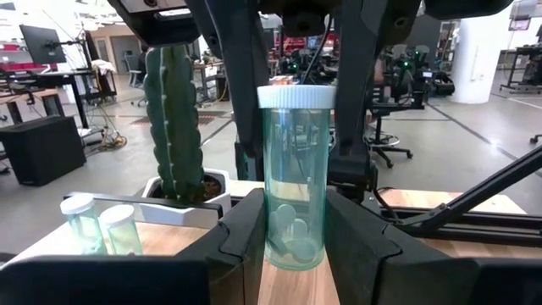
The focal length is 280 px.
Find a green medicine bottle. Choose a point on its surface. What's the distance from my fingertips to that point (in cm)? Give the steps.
Where the fingertips would meet: at (298, 202), depth: about 11.0 cm
Green medicine bottle: at (295, 177), depth: about 9.0 cm
Forward = object depth - fingertip depth = 9.0 - 11.0 = -2.0 cm
Right of the fingertips: about -0.3 cm
Down from the fingertips: about -1.2 cm
Total distance = sqrt(forward^2 + right^2 + down^2) = sqrt((-2.0)^2 + (-0.3)^2 + (-1.2)^2) = 2.4 cm
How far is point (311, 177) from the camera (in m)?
0.09
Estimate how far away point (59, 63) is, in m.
3.39
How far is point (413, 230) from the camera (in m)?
0.49
